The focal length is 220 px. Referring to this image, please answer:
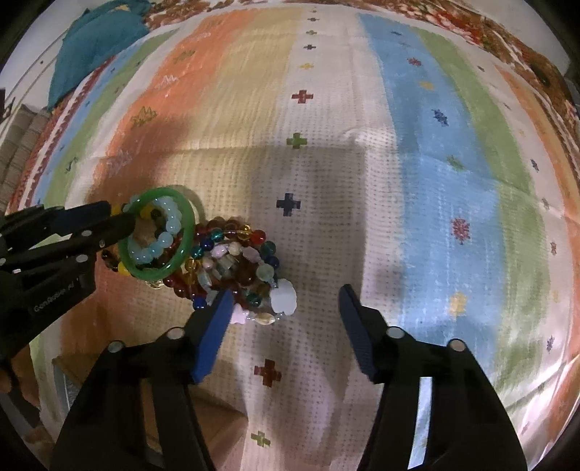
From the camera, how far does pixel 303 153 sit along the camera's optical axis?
163 millimetres

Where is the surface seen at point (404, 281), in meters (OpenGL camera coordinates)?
(0.076, -0.030, -0.132)

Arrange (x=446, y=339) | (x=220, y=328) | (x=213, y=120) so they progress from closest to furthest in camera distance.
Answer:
(x=220, y=328) → (x=446, y=339) → (x=213, y=120)

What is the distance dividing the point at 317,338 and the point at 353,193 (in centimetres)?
10.0

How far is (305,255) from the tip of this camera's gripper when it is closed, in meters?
0.030

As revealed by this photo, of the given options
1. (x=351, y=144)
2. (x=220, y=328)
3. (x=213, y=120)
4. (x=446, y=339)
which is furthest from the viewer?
(x=213, y=120)

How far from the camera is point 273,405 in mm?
117

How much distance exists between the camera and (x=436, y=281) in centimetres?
13.0

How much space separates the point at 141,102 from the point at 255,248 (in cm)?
26.5

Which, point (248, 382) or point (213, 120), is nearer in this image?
point (248, 382)

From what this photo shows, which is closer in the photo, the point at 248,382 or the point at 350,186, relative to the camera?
the point at 248,382

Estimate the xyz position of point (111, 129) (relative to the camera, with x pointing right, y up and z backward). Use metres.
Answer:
(-0.239, 0.144, -0.201)

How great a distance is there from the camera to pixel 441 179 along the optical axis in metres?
0.148

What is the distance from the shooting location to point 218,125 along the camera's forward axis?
182 millimetres

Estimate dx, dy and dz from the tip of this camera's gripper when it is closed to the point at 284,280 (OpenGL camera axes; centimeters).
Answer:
(-0.4, 1.0, -0.5)

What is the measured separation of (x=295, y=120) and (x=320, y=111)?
0.025 m

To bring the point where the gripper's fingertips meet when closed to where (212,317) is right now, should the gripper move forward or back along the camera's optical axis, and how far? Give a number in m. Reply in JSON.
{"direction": "back", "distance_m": 0.044}

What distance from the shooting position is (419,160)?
0.153 metres

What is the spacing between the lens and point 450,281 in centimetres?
12.9

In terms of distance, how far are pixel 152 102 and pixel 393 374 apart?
1.091 feet

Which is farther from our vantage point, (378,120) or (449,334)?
(378,120)

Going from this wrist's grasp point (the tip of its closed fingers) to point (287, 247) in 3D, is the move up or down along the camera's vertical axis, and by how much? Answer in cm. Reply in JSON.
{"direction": "up", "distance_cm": 3.0}

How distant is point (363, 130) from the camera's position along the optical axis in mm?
164

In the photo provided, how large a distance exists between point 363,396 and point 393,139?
195 mm

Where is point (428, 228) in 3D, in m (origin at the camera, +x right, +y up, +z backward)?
(0.101, 0.006, -0.139)

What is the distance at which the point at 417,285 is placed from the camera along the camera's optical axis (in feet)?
0.428

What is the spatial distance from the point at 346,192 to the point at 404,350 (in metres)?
0.112
